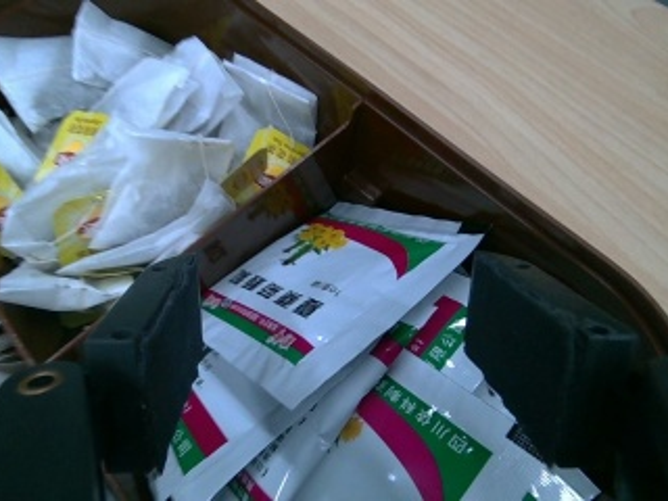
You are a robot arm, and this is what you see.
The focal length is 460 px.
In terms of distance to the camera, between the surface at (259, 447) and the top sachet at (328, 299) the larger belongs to the top sachet at (328, 299).
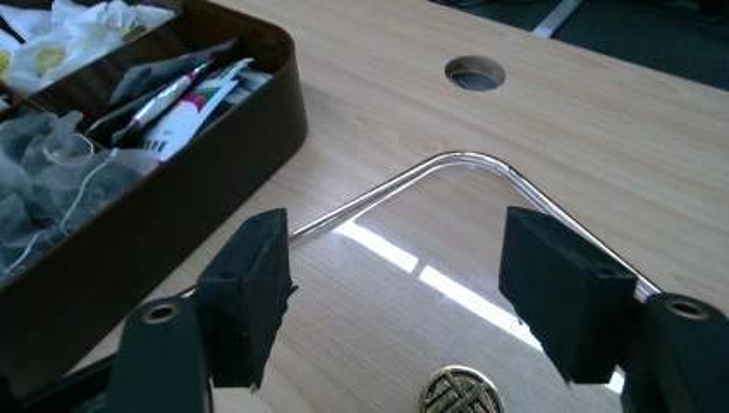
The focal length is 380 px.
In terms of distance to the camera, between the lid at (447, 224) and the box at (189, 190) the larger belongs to the lid.
